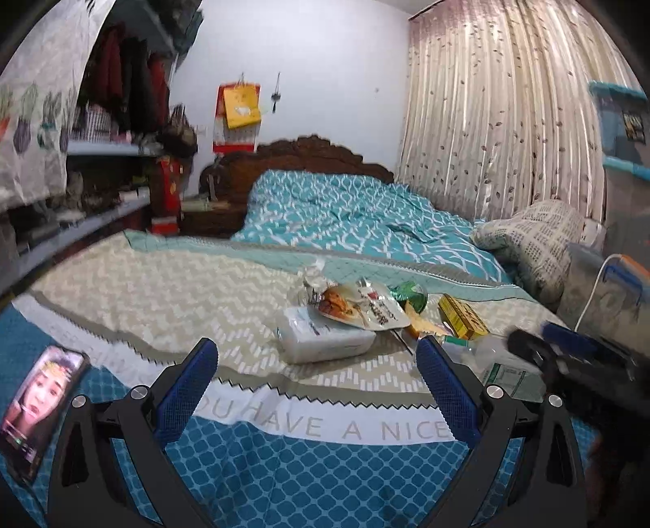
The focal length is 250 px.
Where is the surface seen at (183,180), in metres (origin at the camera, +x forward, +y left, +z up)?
(1.802, 1.155, 0.790)

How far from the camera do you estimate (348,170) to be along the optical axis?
2143 millimetres

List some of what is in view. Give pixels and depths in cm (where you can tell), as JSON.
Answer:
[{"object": "phone", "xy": [39, 406]}, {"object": "bed", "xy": [345, 202]}, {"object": "printed snack wrapper", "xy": [358, 305], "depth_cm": 28.7}, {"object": "zigzag blanket", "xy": [162, 293], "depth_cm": 33.1}, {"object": "curtain", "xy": [507, 121], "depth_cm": 103.3}, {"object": "yellow box", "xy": [461, 317], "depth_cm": 30.5}]

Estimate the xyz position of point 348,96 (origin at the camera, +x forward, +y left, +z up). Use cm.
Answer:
(191.6, -28.0, 166.7)

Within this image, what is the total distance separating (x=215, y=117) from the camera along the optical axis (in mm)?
1719

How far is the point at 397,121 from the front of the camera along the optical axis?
211.0 cm

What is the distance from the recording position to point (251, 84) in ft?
5.458

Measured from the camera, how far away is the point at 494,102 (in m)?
1.081

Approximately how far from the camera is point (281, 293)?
1.288ft

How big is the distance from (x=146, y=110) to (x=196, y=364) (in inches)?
68.03

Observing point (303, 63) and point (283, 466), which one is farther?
point (303, 63)

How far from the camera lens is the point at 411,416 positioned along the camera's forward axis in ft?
0.604

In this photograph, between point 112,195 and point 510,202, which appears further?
point 510,202

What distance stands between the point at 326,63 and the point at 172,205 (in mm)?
1867

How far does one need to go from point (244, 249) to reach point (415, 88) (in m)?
2.502

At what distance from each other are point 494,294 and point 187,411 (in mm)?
620

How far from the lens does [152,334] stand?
9.28 inches
